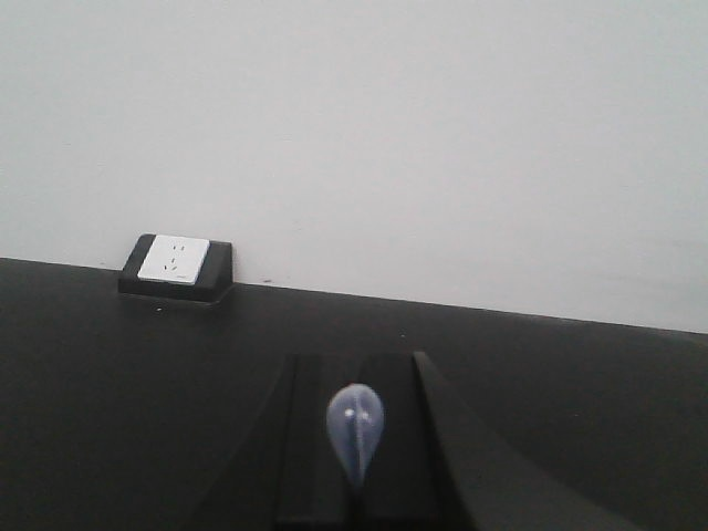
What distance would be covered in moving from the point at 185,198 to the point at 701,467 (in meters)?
0.741

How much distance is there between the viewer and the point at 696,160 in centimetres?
77.7

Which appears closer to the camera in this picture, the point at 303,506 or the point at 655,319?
the point at 303,506

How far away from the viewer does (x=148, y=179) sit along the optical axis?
0.851 m

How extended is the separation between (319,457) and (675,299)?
35.60 inches

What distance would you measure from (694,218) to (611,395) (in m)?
0.331

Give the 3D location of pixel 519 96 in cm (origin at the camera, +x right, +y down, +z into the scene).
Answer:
(23.3, -21.4, 77.3)

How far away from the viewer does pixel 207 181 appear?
845 millimetres

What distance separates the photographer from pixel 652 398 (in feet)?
2.121

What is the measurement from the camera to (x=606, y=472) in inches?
20.14

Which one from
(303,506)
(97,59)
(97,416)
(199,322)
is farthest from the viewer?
(97,59)

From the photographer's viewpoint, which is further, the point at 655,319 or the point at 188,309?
the point at 655,319

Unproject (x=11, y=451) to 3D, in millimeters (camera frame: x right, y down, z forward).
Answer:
(-294, 176, 472)

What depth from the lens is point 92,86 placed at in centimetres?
81.7

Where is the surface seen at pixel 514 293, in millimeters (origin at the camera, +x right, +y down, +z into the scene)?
(253, 72, 858)

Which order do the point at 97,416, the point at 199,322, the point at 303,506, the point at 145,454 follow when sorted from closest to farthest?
the point at 303,506 < the point at 145,454 < the point at 97,416 < the point at 199,322

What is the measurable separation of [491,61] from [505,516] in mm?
775

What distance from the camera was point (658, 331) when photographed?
0.839 m

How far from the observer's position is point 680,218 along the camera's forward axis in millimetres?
803

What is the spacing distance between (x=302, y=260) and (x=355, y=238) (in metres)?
0.094

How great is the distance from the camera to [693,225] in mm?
804

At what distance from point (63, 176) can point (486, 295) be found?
0.689m

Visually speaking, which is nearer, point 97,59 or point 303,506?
point 303,506
